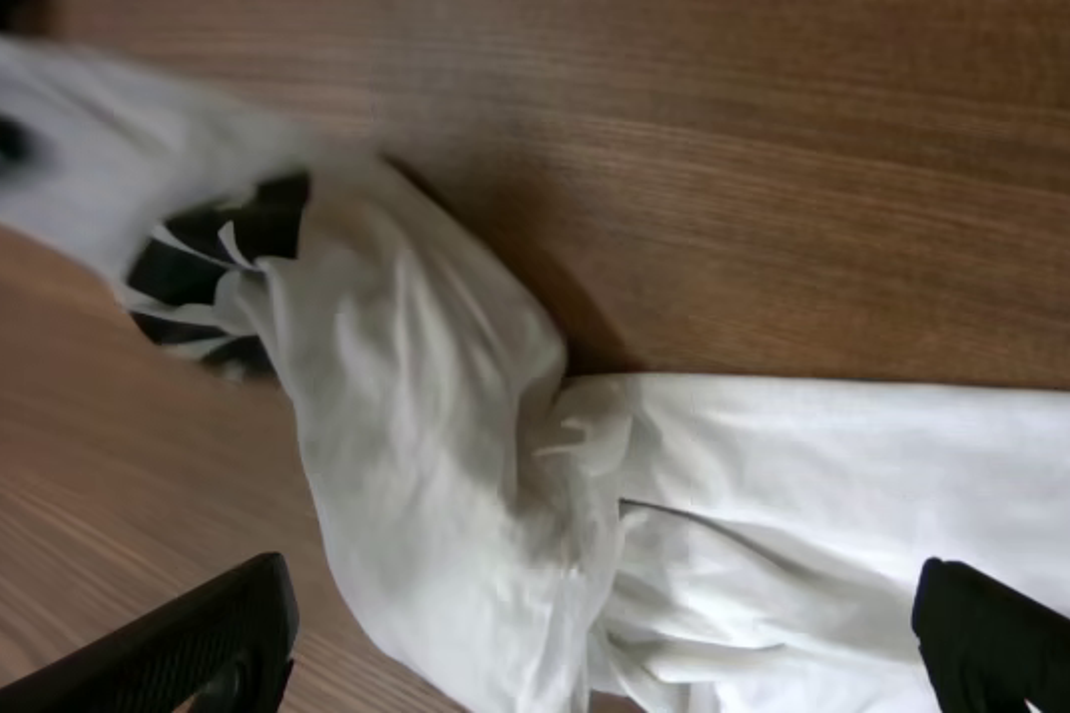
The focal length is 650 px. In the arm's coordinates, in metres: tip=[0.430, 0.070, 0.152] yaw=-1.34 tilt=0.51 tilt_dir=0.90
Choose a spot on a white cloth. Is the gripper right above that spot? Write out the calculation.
White cloth: pixel (825, 516)
Where the gripper would land: (759, 432)
Error right in the image ≈ 0.025 m
Error up in the image ≈ -0.029 m
Image right, in the arm's axes = (cos(yaw), sin(yaw)) = (cos(-1.34), sin(-1.34)) = (0.229, -0.973)
Image up, in the arm's axes = (-sin(yaw), cos(yaw)) = (0.973, 0.229)
Move = error right × image right + error up × image up = 0.025 × (0.229, -0.973) + (-0.029) × (0.973, 0.229) = (-0.022, -0.031) m
Goal = tip + move = (0.430, 0.070) + (-0.022, -0.031) = (0.408, 0.039) m
Distance to move = √((-0.022)² + (-0.031)²) = 0.038 m
Lined up (within 0.02 m)? 0.038 ≥ 0.02, so no
